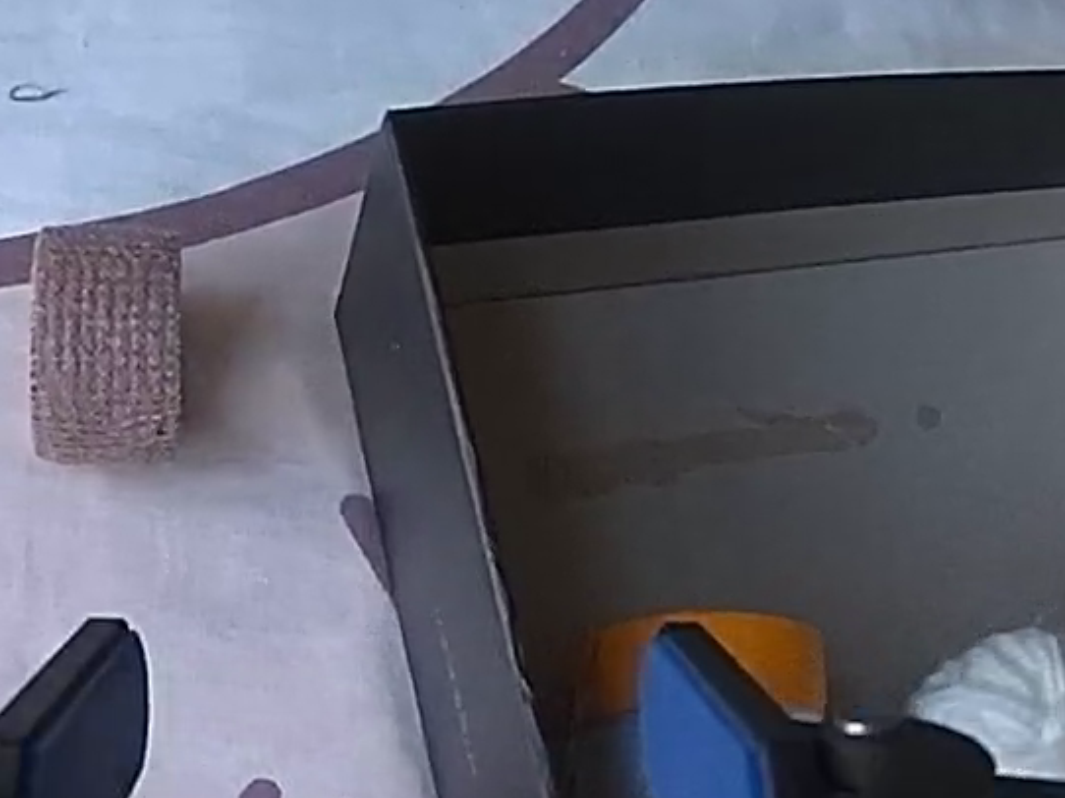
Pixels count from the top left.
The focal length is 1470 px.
- In the robot's view, is the brown bandage roll at (109,346) narrower than 1.2 cm? Format: JSON
- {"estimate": false}
- Which way does the brown bandage roll at (109,346) need to move, left or right, to be horizontally centred in the photo? Format: JSON
- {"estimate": "right"}
